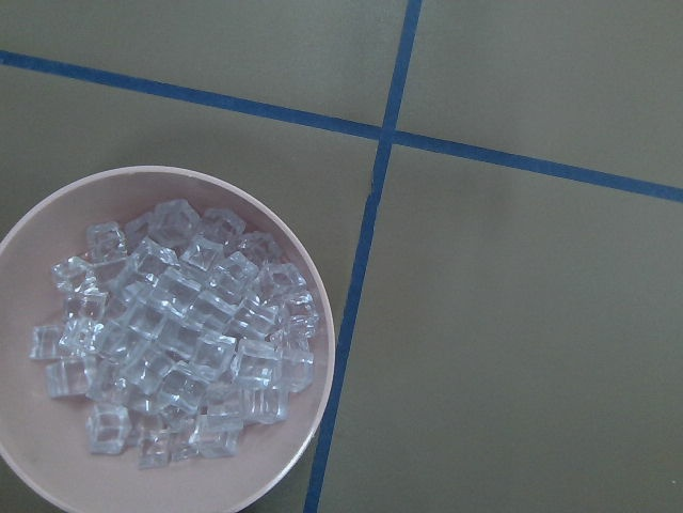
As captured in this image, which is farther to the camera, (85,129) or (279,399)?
(85,129)

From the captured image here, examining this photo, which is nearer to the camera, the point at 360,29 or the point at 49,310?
the point at 49,310

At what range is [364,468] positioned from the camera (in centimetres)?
37.0

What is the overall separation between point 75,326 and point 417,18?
320 mm

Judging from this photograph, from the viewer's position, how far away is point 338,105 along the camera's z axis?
36.7cm

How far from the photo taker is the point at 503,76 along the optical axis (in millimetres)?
367

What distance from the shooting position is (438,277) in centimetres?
36.9

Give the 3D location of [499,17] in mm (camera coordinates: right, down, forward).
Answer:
(117, -176, 367)

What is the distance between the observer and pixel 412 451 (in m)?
0.370

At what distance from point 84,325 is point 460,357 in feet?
0.855

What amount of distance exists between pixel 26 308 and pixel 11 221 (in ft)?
0.324

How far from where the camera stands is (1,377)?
0.286 m

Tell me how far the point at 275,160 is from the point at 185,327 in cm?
13.8

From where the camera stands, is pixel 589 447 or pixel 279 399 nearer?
pixel 279 399

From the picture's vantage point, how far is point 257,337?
318 mm

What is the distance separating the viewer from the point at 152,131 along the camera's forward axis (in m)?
0.365

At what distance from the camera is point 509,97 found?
36.7 centimetres

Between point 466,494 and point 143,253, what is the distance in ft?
0.952

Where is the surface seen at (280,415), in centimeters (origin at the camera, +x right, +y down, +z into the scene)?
(-4.1, 10.4, 32.0)

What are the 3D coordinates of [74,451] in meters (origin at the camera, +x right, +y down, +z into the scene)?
(-0.167, 0.122, 0.307)
